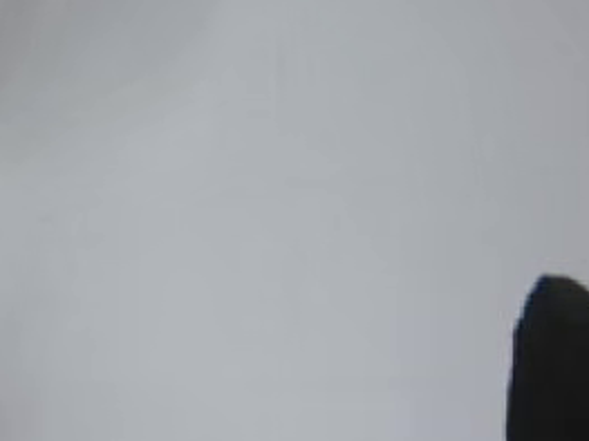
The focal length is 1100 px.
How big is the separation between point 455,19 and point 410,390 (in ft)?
0.56

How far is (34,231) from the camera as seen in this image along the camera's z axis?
0.41m

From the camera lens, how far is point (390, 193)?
1.367ft

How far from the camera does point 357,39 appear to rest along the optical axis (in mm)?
457

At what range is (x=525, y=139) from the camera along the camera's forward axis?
16.91 inches

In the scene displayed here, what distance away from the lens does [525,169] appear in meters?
0.42

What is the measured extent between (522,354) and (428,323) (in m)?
0.27

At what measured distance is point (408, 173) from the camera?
1.383 ft

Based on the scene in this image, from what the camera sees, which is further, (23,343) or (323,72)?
(323,72)

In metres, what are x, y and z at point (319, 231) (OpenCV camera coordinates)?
(0.009, 0.004, 0.408)

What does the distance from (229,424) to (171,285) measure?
0.185 ft

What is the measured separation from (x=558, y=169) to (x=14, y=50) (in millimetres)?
227

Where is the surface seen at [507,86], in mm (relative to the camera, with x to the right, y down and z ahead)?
(86, -54, 444)

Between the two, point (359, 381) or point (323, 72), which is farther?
point (323, 72)

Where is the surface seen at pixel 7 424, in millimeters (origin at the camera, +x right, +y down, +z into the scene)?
(-96, 68, 370)

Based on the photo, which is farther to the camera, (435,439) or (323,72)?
(323,72)

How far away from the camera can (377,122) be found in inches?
17.13

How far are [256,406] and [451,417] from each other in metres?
0.06

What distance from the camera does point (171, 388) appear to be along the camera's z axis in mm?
376

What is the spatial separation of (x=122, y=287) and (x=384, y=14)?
0.17 meters

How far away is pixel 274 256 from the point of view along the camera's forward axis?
40.3 centimetres
